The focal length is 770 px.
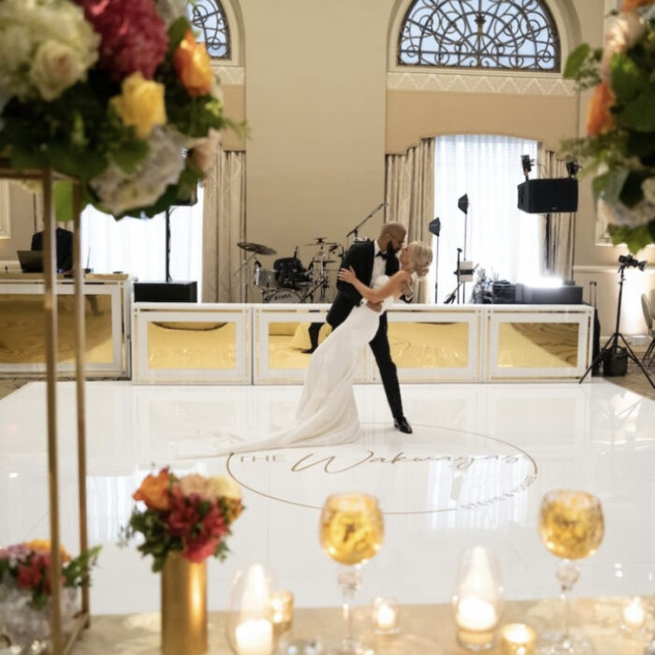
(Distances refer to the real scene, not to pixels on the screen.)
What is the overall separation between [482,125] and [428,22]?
165cm

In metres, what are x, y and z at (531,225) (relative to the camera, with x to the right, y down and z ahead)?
(2.96, -1.48, 11.20)

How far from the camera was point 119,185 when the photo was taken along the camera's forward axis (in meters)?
1.15

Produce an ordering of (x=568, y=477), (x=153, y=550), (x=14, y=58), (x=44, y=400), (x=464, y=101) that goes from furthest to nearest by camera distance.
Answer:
(x=464, y=101) > (x=44, y=400) > (x=568, y=477) > (x=153, y=550) > (x=14, y=58)

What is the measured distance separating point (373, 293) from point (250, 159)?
6085 mm

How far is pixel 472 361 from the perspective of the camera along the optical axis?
7.82 meters

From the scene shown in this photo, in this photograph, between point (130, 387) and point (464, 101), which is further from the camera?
point (464, 101)

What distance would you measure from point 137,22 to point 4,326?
735cm

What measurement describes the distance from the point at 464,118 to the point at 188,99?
10.3 meters

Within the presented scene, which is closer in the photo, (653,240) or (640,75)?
(640,75)

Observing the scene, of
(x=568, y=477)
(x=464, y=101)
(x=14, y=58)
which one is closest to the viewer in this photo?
(x=14, y=58)

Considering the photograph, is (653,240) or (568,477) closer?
(653,240)

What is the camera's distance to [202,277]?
10.8 meters

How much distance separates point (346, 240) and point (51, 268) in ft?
32.2

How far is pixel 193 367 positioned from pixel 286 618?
638cm

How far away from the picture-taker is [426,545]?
11.6 feet

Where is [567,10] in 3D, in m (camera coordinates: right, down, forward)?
(3.42, -4.52, 10.99)

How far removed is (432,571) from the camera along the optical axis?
3.24 meters

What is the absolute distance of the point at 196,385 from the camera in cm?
752

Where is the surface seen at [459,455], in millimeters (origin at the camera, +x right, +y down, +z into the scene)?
(878, 847, 5113)

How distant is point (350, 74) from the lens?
1073 centimetres

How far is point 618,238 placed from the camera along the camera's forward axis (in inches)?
53.1

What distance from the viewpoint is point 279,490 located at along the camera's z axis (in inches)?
169
